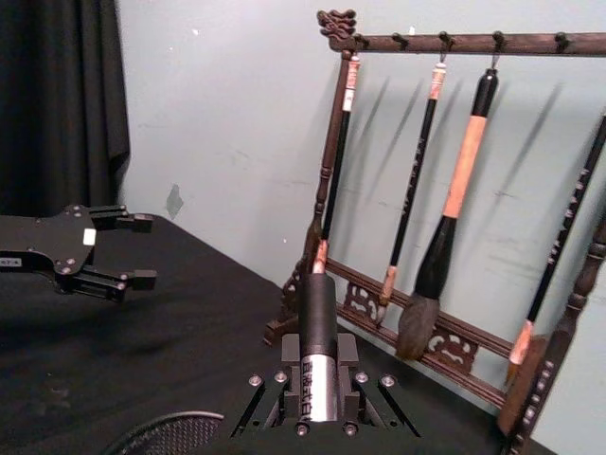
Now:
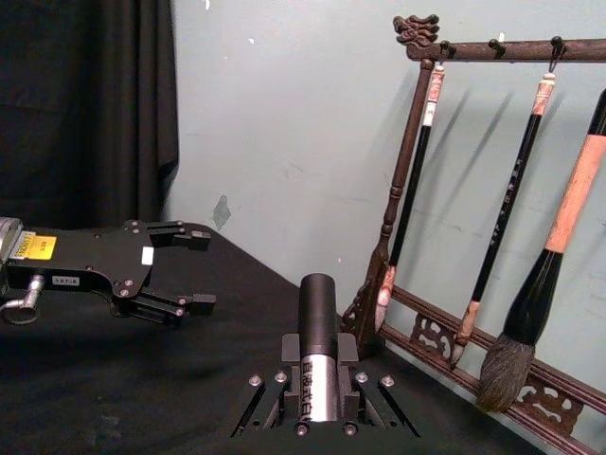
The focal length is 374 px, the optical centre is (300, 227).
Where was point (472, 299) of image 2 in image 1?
[390, 264]
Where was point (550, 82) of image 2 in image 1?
[441, 71]
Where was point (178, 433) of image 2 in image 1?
[126, 400]
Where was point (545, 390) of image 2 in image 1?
[451, 337]
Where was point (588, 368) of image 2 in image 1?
[488, 318]
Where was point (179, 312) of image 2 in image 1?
[121, 286]
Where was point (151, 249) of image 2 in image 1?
[92, 231]
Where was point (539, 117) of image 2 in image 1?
[434, 101]
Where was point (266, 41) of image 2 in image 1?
[209, 32]
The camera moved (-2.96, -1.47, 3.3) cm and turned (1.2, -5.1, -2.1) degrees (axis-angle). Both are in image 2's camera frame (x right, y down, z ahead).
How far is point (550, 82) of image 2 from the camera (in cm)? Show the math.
In image 1: (441, 71)
Lens distortion: small
With the camera's turn undone = (441, 71) rotated by (-1.2, 5.1, 2.1) degrees = (485, 80)
Parallax in x = 485 - 550 = -65 px
Pixels from centre = 485 - 300 = 185 px
Depth = (focal length * move right - pixels from centre * move ahead) / parallax = (374 * (-2.96) - 185 * 3.3) / (-65) = (-1107.04 - 610.5) / (-65) = -1717.54 / (-65) = 26.4 cm
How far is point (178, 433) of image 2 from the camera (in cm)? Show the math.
In image 1: (126, 400)
Lens distortion: small
With the camera's turn undone = (126, 400) rotated by (-1.2, 5.1, 2.1) degrees = (157, 397)
Parallax in y = 397 - 433 = -36 px
Pixels from centre = 397 - 227 = 170 px
Depth = (focal length * move down - pixels from centre * move ahead) / parallax = (374 * (-1.47) - 170 * 3.3) / (-36) = (-549.78 - 561) / (-36) = -1110.78 / (-36) = 30.9 cm
